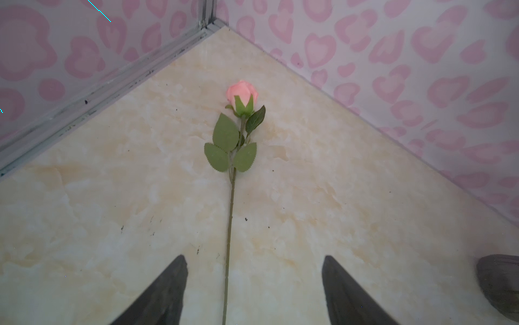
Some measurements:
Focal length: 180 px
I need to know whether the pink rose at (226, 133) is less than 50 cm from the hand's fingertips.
Yes
